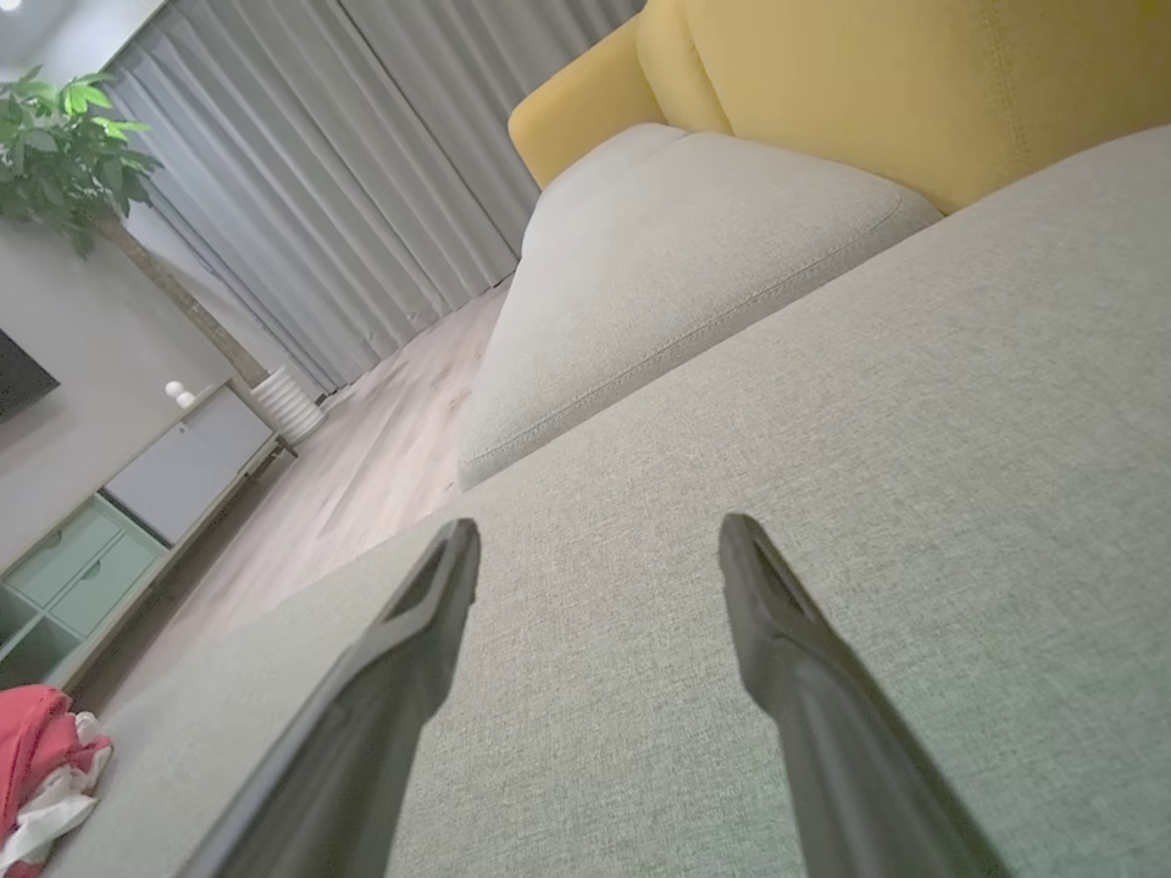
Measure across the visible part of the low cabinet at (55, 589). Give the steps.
Actual span ~ 38.1 cm
Opposite edges: (23, 553), (104, 644)
Apparent span = sqrt((104 - 23)**2 + (644 - 553)**2) = 122 px
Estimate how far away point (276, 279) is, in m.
3.756
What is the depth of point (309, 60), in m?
3.157
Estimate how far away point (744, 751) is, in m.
0.183
